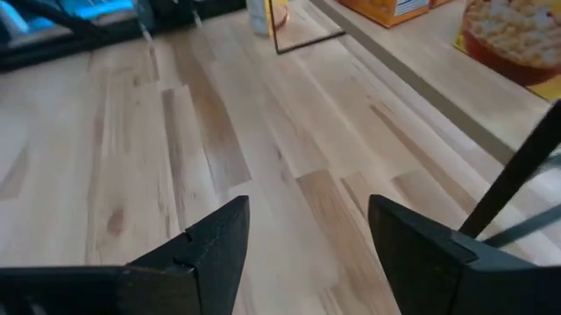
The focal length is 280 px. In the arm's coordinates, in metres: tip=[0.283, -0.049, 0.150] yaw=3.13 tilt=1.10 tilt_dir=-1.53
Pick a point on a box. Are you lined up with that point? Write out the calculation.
Box: pixel (509, 36)
Going straight down, the gripper lands at: (321, 314)
Offset right in the image ≈ 0.115 m
Offset up in the image ≈ 0.095 m
Image right, in the arm's axes = (cos(yaw), sin(yaw)) = (cos(3.13), sin(3.13)) = (-1.000, 0.012)
Image up, in the arm's axes = (-sin(yaw), cos(yaw)) = (-0.012, -1.000)
Move = offset right · image right + offset up · image up = 0.115 · (-1.000, 0.012) + 0.095 · (-0.012, -1.000) = (-0.116, -0.094) m
Target = tip + move = (0.283, -0.049) + (-0.116, -0.094) = (0.167, -0.143) m
Length of the move = √((-0.116)² + (-0.094)²) = 0.149 m
Lined up (within 0.02 m)? 0.149 ≥ 0.02, so no
